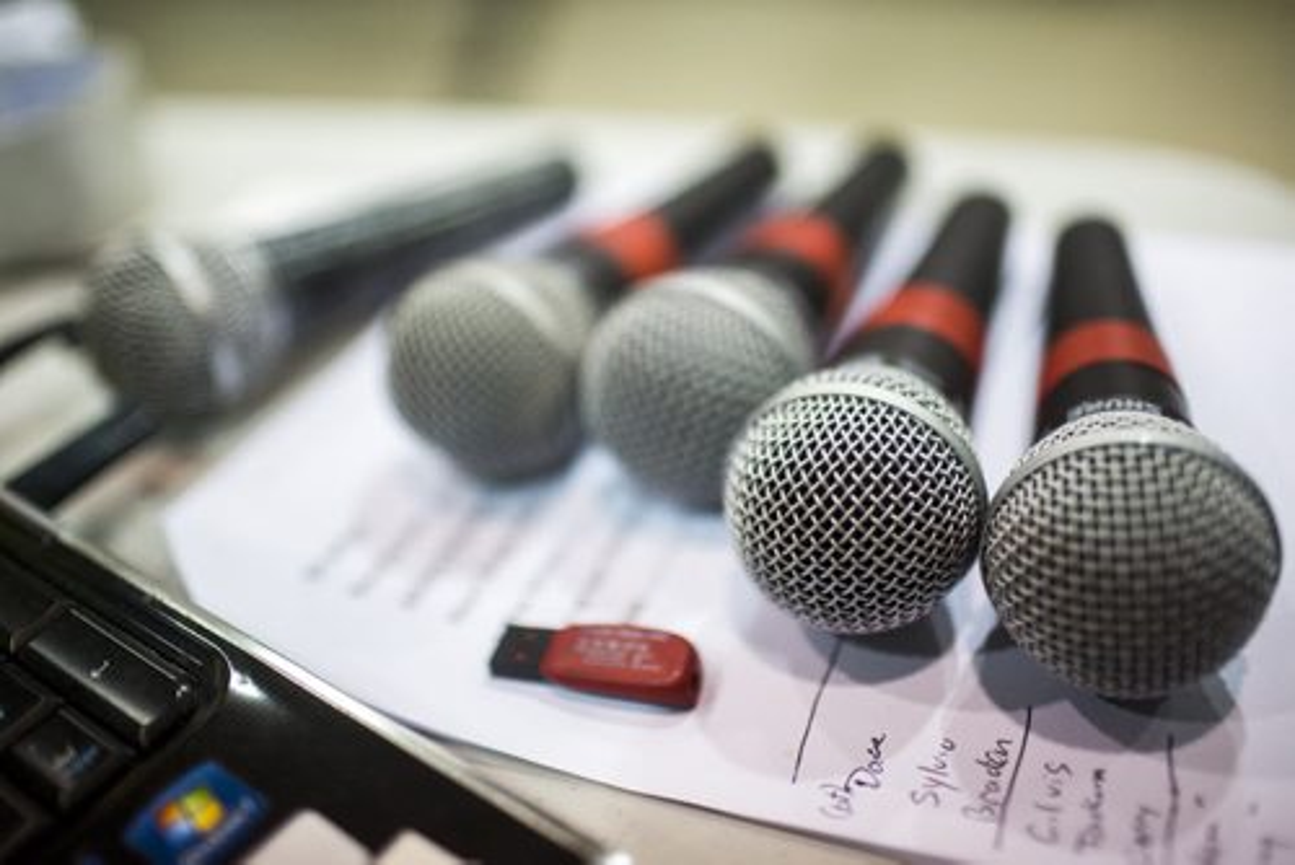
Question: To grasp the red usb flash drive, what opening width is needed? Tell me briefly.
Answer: About 0.014 m.

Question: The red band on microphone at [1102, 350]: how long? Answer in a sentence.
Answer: I make the red band on microphone at [1102, 350] about 0.025 m.

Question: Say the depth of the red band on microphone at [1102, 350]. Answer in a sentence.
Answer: The depth is 0.320 m.

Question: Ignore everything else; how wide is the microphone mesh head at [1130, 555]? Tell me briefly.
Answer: 0.051 m or so.

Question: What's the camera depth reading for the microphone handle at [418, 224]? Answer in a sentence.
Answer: I'd say 0.450 m.

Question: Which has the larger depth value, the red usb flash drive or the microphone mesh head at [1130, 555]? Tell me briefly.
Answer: the red usb flash drive

